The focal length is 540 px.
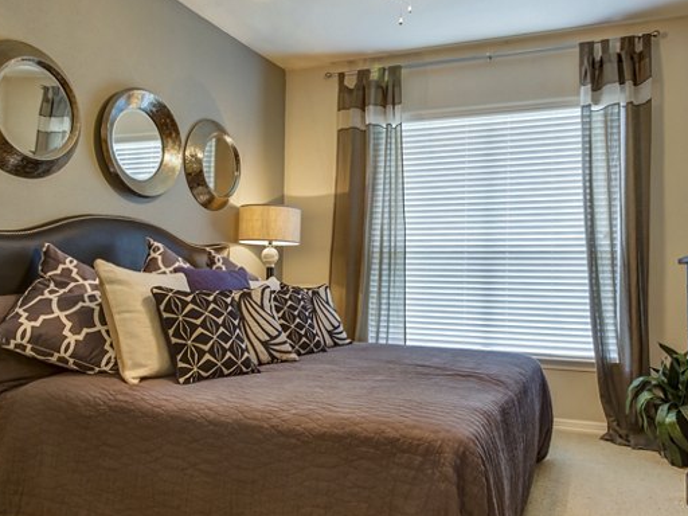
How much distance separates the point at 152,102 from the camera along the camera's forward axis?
9.80 feet

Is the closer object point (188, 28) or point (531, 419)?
point (531, 419)

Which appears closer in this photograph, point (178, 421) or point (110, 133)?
point (178, 421)

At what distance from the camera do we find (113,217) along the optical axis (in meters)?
2.68

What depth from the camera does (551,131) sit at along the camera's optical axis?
144 inches

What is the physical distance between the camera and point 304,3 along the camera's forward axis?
324cm

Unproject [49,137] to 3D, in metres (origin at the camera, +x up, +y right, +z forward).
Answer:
(0.54, -1.32, 2.41)

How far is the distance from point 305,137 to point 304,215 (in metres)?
0.63

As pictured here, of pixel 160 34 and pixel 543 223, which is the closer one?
pixel 160 34

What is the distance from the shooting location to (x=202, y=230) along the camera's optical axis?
3460 millimetres

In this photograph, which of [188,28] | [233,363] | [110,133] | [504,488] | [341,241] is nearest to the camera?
[504,488]

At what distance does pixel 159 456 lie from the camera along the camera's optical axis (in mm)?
1574

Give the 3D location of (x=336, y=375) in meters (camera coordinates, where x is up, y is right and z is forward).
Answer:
(-0.46, -0.03, 2.08)

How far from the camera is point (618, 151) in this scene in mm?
3381

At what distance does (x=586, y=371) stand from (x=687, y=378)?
25.9 inches

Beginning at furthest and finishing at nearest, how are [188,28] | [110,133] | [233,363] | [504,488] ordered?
[188,28] > [110,133] > [233,363] > [504,488]

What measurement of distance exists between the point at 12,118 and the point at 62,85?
1.02 feet

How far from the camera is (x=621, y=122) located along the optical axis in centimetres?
339

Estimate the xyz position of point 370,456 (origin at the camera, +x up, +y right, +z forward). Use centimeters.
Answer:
(-50, 7, 137)

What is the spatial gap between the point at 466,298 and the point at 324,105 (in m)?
1.88

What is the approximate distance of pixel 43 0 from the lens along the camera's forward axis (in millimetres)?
2412

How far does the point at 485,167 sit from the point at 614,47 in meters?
1.07

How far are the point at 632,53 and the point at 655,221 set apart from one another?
1061 millimetres
